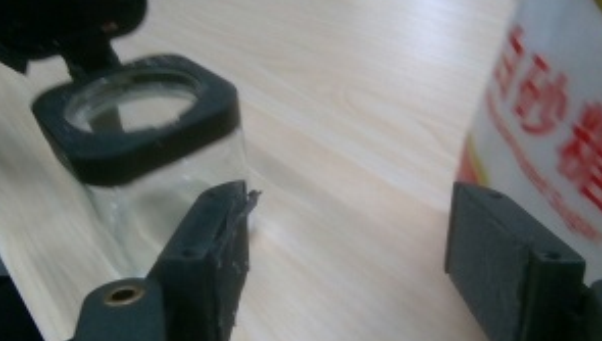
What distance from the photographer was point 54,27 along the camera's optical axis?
0.202 metres

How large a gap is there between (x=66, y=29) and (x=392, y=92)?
0.766 feet

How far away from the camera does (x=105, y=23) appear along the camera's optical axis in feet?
0.697

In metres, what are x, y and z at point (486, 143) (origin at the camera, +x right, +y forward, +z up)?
(0.069, 0.165, 0.010)

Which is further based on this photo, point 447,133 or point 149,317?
point 447,133

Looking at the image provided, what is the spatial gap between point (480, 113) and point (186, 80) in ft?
0.416

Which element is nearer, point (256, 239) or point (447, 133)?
point (256, 239)

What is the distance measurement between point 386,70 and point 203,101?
0.781ft

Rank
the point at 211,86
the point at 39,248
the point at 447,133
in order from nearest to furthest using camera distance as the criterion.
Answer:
the point at 211,86 < the point at 39,248 < the point at 447,133

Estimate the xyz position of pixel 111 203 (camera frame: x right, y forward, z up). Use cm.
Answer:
(-7.4, 17.4, -1.3)

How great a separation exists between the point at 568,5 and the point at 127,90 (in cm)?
17.3

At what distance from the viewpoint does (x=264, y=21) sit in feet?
1.566

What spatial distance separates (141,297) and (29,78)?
39.4 cm

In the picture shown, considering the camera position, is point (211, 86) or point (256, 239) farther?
point (256, 239)

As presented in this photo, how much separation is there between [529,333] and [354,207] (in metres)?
0.179

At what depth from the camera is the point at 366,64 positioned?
393 millimetres

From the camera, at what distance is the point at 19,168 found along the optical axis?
0.288m

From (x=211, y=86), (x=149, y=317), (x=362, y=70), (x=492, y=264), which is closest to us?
(x=149, y=317)

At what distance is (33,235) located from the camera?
24.0 centimetres

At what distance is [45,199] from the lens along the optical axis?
264 mm

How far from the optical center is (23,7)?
0.631ft

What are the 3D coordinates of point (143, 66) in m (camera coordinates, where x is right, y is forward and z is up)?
(-0.074, 0.211, 0.049)

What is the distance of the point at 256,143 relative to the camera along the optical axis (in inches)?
11.93
